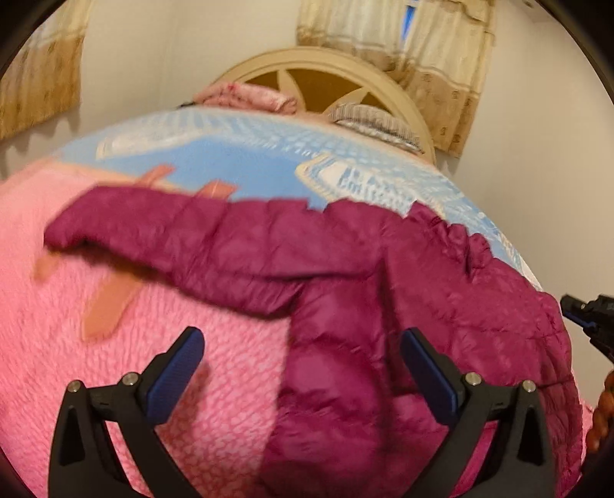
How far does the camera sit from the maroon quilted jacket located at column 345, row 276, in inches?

7.0 in.

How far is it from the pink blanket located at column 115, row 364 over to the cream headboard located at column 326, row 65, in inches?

71.4 in.

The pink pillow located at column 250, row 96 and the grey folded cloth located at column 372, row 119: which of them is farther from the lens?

The grey folded cloth.

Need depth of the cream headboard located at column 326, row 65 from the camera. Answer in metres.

1.196 m.

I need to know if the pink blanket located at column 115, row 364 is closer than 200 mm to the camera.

Yep.

